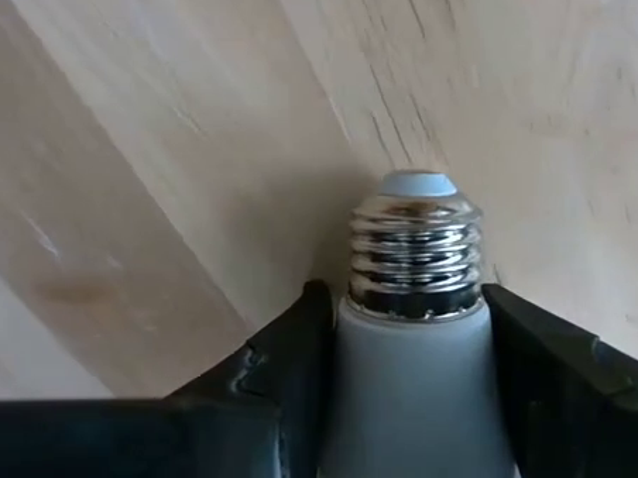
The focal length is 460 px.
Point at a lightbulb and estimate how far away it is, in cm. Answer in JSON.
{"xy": [415, 323], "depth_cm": 8.1}
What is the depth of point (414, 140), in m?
0.096
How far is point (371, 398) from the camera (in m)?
0.080
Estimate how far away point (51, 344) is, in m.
0.112
